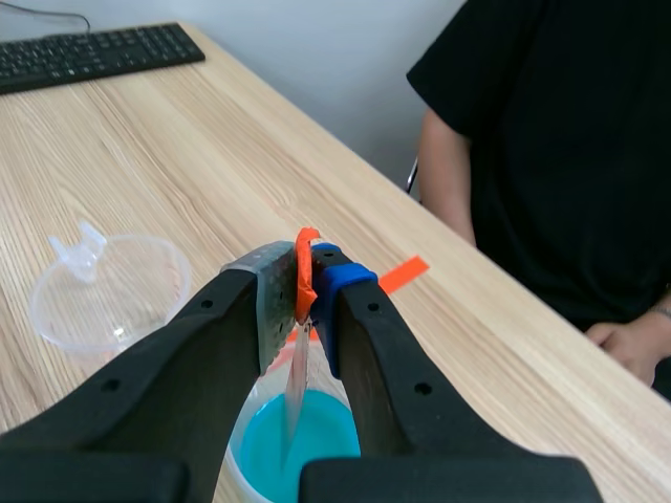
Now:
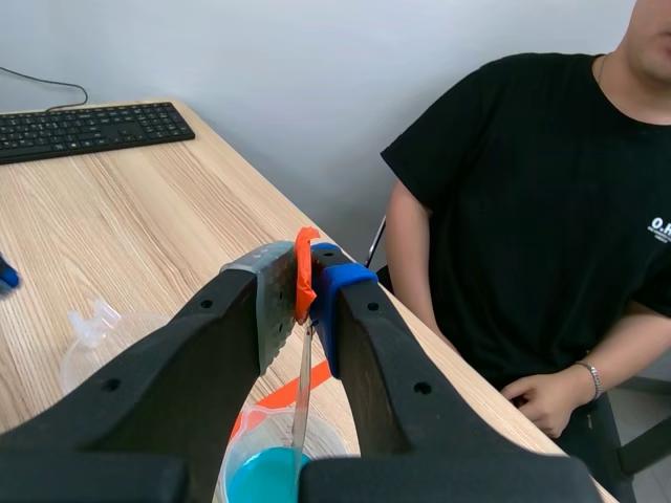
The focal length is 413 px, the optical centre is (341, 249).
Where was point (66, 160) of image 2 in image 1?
[64, 89]
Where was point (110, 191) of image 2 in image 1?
[112, 118]
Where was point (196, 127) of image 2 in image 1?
[206, 48]
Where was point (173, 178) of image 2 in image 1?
[181, 102]
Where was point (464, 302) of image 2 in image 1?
[521, 228]
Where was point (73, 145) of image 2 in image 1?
[71, 72]
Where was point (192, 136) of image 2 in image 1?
[202, 58]
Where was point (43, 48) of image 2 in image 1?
out of view
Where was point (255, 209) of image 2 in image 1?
[274, 130]
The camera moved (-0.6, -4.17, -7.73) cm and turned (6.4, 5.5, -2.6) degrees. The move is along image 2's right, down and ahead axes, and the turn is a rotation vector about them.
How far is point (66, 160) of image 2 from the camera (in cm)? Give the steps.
In image 1: (64, 89)
Lens distortion: small
With the camera's turn undone = (64, 89) rotated by (-6.4, -5.5, 2.6) degrees = (22, 117)
Disparity in x = 22 - 66 = -44 px
Pixels from centre = 22 - 341 = -319 px
Depth = (focal length * move right - pixels from centre * move ahead) / disparity = (413 * (-0.6) - (-319) * (-7.73)) / (-44) = (-247.8 - 2465.87) / (-44) = -2713.67 / (-44) = 61.7 cm
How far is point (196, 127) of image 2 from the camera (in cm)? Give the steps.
In image 1: (206, 48)
Lens distortion: small
With the camera's turn undone = (206, 48) rotated by (-6.4, -5.5, 2.6) degrees = (177, 90)
Disparity in y = 90 - 127 = -37 px
Pixels from centre = 90 - 249 = -159 px
Depth = (focal length * move down - pixels from centre * move ahead) / disparity = (413 * (-4.17) - (-159) * (-7.73)) / (-37) = (-1722.21 - 1229.07) / (-37) = -2951.28 / (-37) = 79.8 cm
